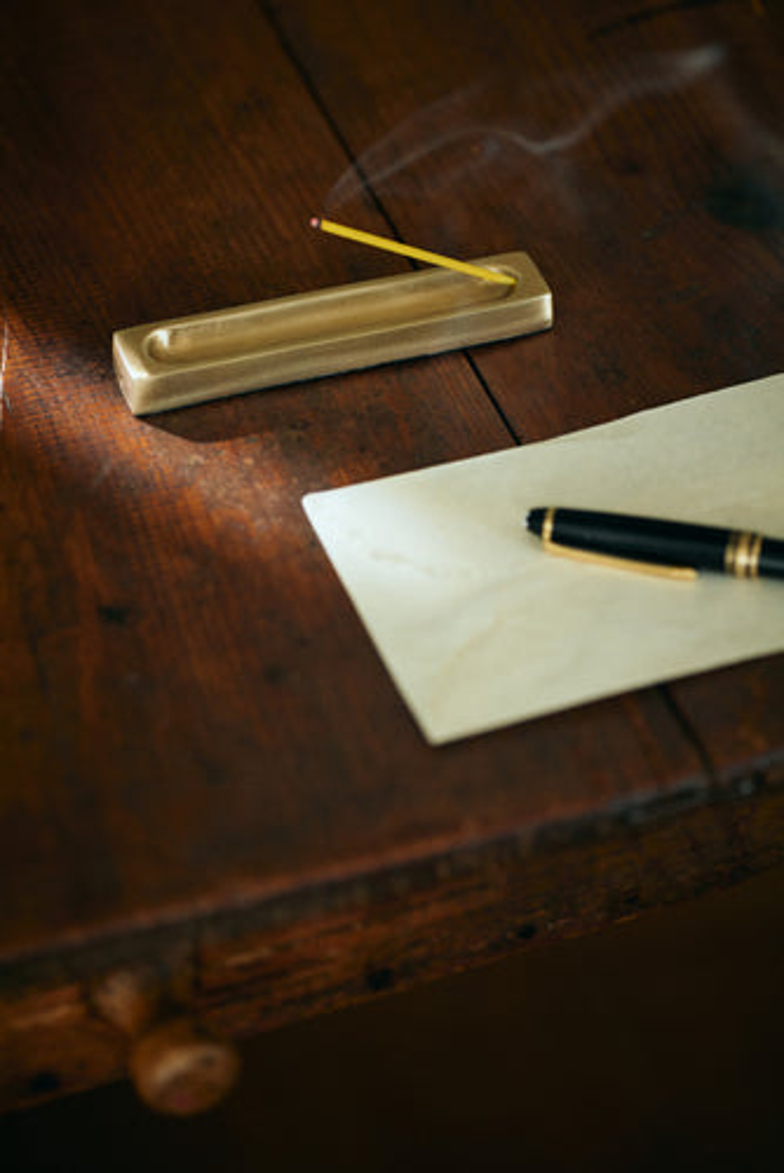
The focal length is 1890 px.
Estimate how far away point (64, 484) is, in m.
0.520
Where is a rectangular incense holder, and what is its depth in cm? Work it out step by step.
Pixel: (325, 334)
Opposite edges: (118, 371), (545, 292)
Span in the image = √((545 − 118)² + (371 − 292)²) = 434 px
True span ≈ 12.6 cm
Depth = focal length × true span / span in the image = 1890 × 12.6 / 434 = 54.9 cm
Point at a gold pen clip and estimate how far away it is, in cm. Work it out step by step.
Pixel: (620, 561)
Opposite edges: (543, 545), (695, 575)
Span in the image = √((695 − 543)² + (575 − 545)²) = 155 px
True span ≈ 4.1 cm
Depth = focal length × true span / span in the image = 1890 × 4.1 / 155 = 50.0 cm
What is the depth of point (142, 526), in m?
0.512
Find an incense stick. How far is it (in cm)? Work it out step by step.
Pixel: (411, 252)
Opposite edges: (311, 221), (515, 282)
Span in the image = √((515 − 311)² + (282 − 221)²) = 213 px
True span ≈ 6.3 cm
Depth = focal length × true span / span in the image = 1890 × 6.3 / 213 = 55.9 cm
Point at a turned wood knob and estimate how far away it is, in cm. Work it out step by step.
Pixel: (181, 1068)
Opposite edges: (130, 1061), (238, 1073)
Span in the image = √((238 − 130)² + (1073 − 1061)²) = 109 px
True span ≈ 2.6 cm
Depth = focal length × true span / span in the image = 1890 × 2.6 / 109 = 45.1 cm
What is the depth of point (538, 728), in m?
0.473
